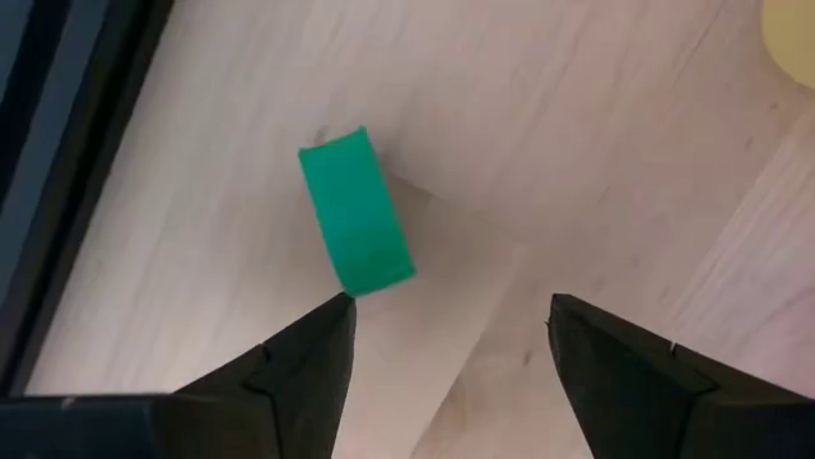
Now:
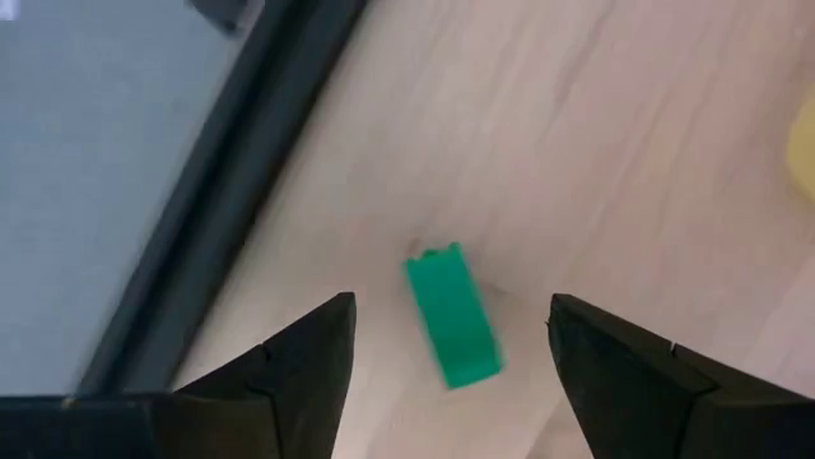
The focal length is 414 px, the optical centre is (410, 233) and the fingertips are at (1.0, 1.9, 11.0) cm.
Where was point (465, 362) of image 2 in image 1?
[367, 268]
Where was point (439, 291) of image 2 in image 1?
[342, 188]
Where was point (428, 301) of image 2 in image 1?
[326, 199]
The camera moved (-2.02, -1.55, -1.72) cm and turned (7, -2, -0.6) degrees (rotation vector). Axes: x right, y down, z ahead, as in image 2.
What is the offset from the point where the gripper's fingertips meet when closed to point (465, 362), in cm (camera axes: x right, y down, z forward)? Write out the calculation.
Same point in image 1: (367, 268)
Lens distortion: small
With the camera's turn undone = (367, 268) rotated by (-7, 2, 0.6) degrees = (380, 319)
Shift in x = 380 − 465 = -85 px
Pixels from centre = 380 − 410 = -30 px
Depth = (focal length × move right − pixels from centre × move ahead) / shift = (414 × (-2.02) − (-30) × (-1.72)) / (-85) = (-836.28 − 51.6) / (-85) = -887.88 / (-85) = 10.4 cm
Right of the camera = (x − centre x) × depth / focal length = (465 − 410) × 10.4 / 414 = 1.4 cm
Down from the camera = (y − centre y) × depth / focal length = (362 − 233) × 10.4 / 414 = 3.2 cm
From the fingertips = (right, down, depth) − fingertips = (1.4, 3.2, 10.4) − (1.0, 1.9, 11.0) = (0.4, 1.3, -0.6) cm
Between the fingers? maybe
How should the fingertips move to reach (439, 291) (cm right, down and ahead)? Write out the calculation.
Same point in image 1: (342, 188)
Lens distortion: small
With the camera's turn undone = (342, 188) rotated by (-7, 2, 0.6) degrees = (357, 238)
Shift in x = 357 − 439 = -82 px
Pixels from centre = 357 − 410 = -53 px
Depth = (focal length × move right − pixels from centre × move ahead) / shift = (414 × (-2.02) − (-53) × (-1.72)) / (-82) = (-836.28 − 91.16) / (-82) = -927.44 / (-82) = 11.3 cm
Right of the camera = (x − centre x) × depth / focal length = (439 − 410) × 11.3 / 414 = 0.8 cm
Down from the camera = (y − centre y) × depth / focal length = (291 − 233) × 11.3 / 414 = 1.6 cm
From the fingertips = (right, down, depth) − fingertips = (0.8, 1.6, 11.3) − (1.0, 1.9, 11.0) = (-0.2, -0.3, 0.3) cm
Between the fingers? yes
